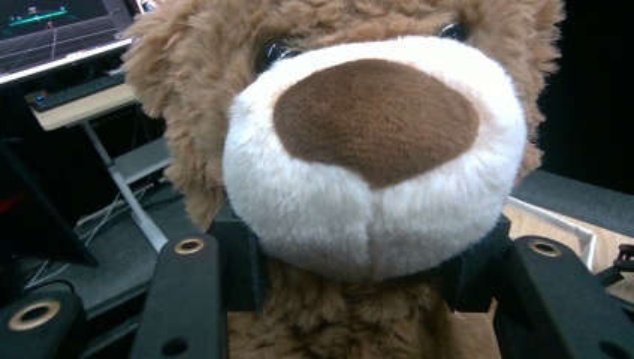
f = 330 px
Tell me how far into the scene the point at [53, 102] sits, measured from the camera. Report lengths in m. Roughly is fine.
About 1.16 m from the camera.

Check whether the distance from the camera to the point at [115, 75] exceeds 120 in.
no

